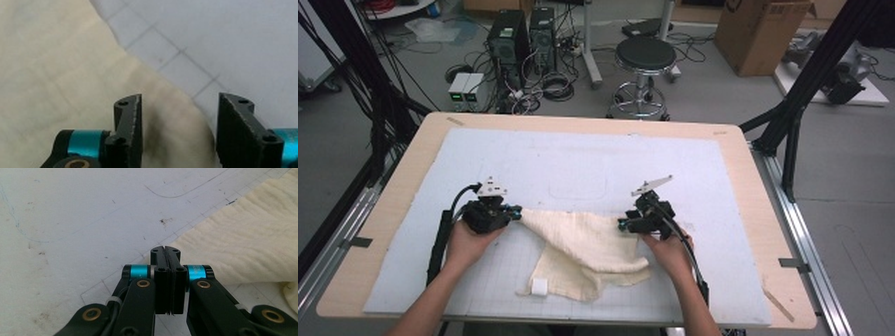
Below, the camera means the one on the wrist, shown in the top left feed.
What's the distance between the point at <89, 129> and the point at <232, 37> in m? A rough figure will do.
Just about 0.07 m.
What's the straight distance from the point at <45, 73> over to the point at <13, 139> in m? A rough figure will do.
About 0.03 m, straight-line.
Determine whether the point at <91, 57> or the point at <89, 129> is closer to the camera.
The point at <89, 129> is the nearer one.
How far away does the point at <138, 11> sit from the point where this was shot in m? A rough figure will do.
It's about 0.14 m away.
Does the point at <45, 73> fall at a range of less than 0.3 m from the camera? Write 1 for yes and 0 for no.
1
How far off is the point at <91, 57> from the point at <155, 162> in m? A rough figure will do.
I'd say 0.06 m.
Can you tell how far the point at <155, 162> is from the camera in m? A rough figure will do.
It's 0.10 m away.
